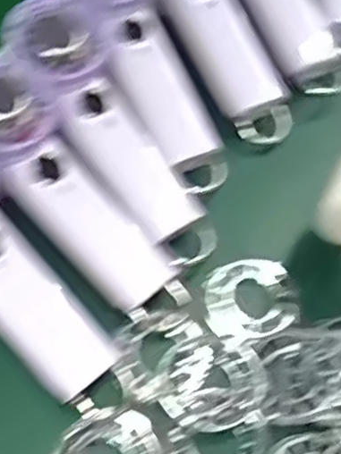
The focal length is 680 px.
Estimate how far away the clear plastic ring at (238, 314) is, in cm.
43.2
